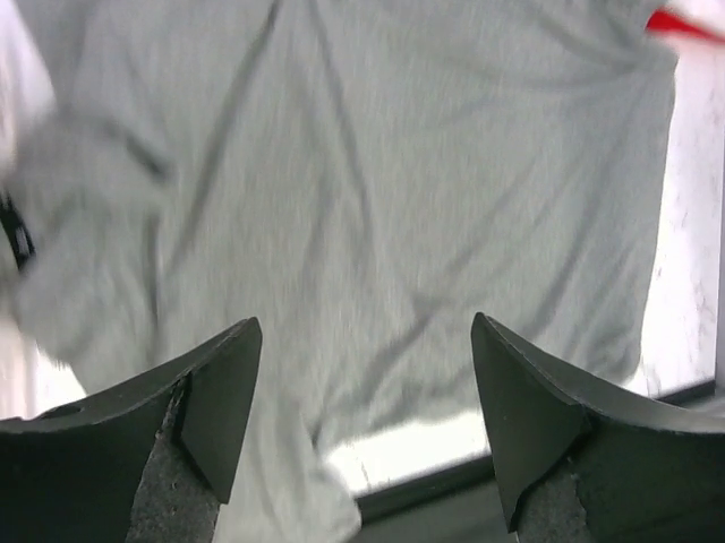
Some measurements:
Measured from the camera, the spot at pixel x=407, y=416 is 0.430 m away.
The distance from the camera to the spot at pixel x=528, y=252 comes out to 0.481 m.
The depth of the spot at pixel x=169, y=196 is 0.324 m.
